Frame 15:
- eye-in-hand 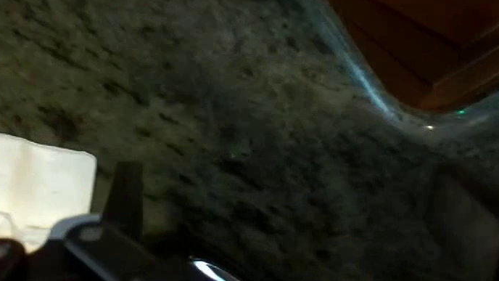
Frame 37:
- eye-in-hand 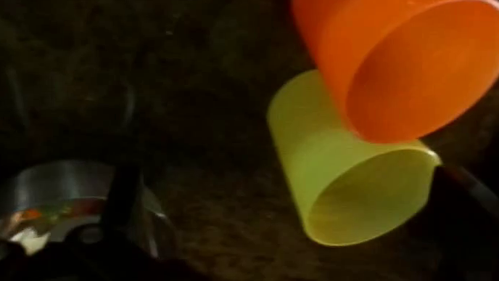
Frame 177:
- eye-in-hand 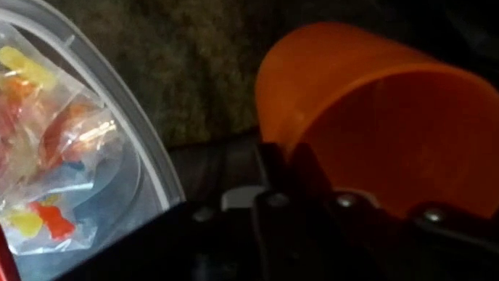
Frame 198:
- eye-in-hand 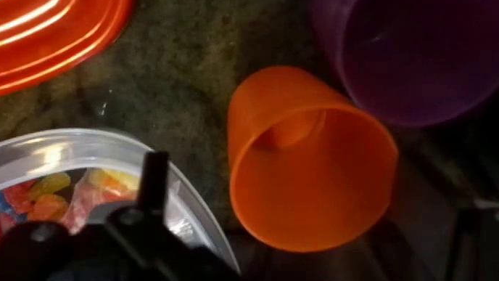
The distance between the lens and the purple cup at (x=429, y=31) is 10.7 inches.
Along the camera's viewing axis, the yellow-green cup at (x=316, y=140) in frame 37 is 11.4 inches out.
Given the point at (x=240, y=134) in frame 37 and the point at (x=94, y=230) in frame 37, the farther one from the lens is the point at (x=240, y=134) in frame 37.
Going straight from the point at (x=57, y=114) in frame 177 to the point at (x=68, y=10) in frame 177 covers 2.4 inches.
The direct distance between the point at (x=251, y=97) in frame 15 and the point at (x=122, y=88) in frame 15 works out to 3.8 inches.
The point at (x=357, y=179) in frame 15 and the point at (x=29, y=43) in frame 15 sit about 10.5 inches from each other.
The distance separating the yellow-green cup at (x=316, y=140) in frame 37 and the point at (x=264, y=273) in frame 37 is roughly 9.0 inches.
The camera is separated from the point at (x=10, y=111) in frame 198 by 11.4 inches.
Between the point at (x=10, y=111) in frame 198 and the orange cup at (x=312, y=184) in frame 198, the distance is 6.8 inches.
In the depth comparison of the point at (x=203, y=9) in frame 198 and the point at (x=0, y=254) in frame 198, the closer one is the point at (x=0, y=254) in frame 198.
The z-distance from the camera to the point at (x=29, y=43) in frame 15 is 14.6 inches.
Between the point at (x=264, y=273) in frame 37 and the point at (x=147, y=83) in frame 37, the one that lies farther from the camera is the point at (x=264, y=273) in frame 37.
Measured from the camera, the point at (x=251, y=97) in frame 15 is 15.6 inches away.
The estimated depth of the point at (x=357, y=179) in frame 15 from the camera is 16.7 inches.
